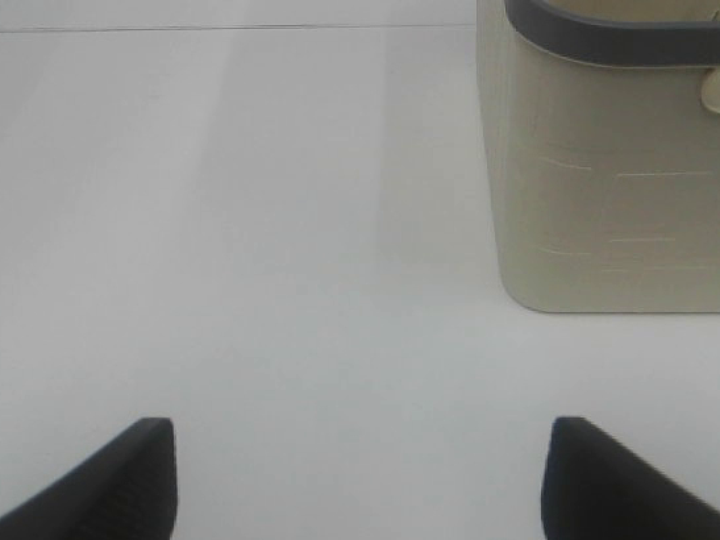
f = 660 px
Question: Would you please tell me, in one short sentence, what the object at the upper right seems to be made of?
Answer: It seems to be made of plastic.

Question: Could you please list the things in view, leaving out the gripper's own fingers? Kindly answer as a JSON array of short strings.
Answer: ["beige container with a dark rim", "plain pale surface"]

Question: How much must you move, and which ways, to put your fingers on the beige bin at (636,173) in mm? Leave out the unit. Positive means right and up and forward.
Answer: (146, 9, 234)

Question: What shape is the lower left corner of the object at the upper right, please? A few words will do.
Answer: Smoothly rounded

